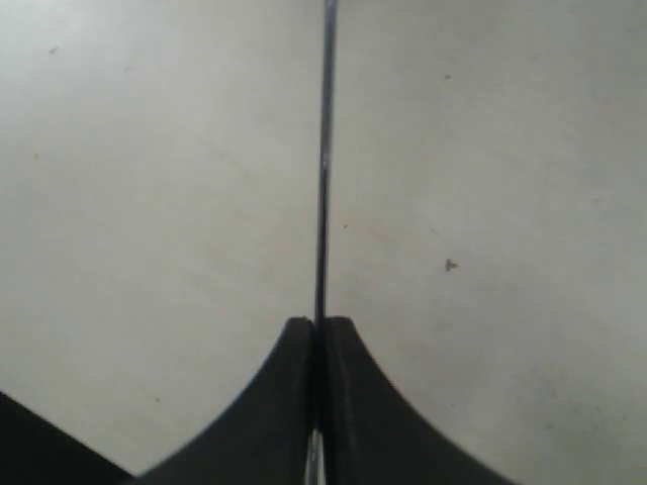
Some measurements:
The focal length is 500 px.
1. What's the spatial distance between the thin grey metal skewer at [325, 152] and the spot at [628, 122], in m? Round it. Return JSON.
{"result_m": 0.11}
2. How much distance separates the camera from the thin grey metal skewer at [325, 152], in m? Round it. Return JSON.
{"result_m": 0.20}
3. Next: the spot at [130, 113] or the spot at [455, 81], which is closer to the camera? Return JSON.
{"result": "spot at [455, 81]"}
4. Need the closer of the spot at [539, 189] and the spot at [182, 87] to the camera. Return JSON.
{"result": "spot at [539, 189]"}
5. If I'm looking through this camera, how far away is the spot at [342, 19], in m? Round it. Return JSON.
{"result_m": 0.20}
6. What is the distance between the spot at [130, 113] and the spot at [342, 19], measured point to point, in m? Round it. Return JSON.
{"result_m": 0.10}
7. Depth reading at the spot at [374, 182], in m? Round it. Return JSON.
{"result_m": 0.20}
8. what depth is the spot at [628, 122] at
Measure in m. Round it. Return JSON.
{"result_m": 0.18}
